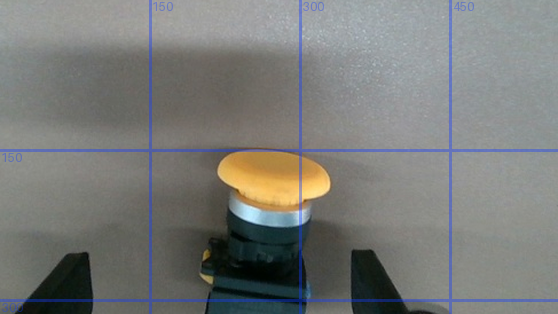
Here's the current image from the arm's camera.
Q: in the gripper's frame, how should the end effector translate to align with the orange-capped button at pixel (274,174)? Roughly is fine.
right by 2cm; up by 3cm
